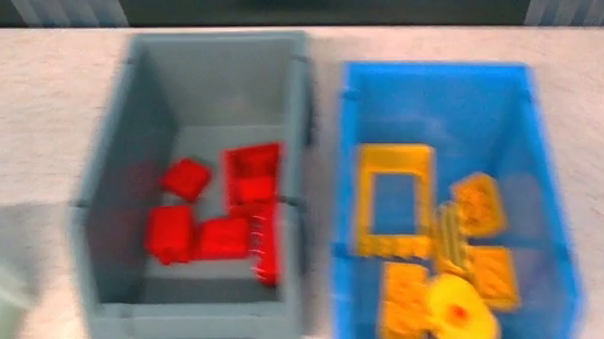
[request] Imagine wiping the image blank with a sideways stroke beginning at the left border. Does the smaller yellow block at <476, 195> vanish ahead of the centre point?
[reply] No.
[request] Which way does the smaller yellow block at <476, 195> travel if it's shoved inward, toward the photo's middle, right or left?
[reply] Left.
